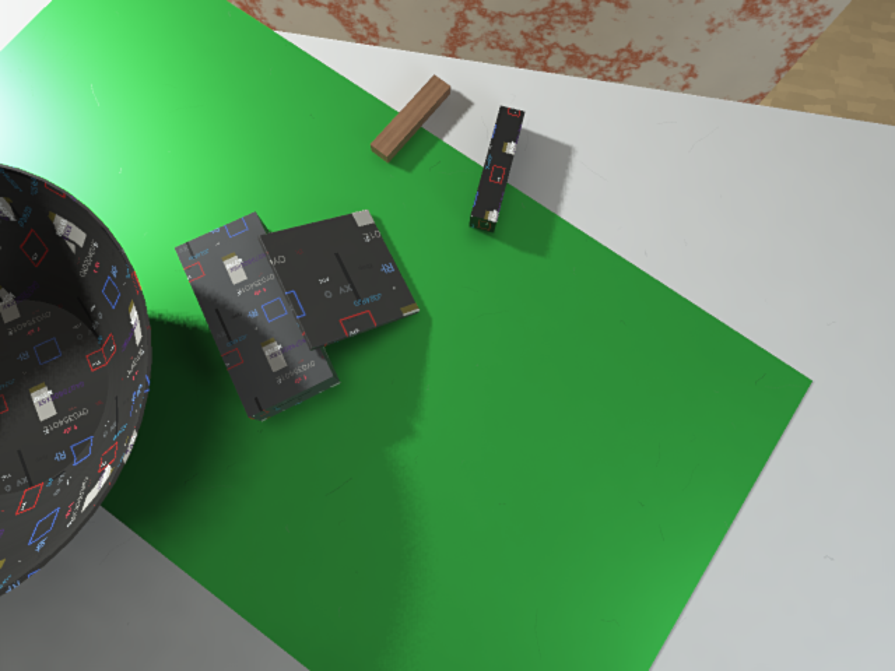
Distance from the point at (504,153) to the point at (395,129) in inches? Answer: 3.0
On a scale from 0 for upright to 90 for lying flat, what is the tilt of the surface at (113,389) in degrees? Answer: 44
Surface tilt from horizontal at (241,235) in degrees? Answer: 0
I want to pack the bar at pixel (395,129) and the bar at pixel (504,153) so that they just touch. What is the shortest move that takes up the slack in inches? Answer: 1.5
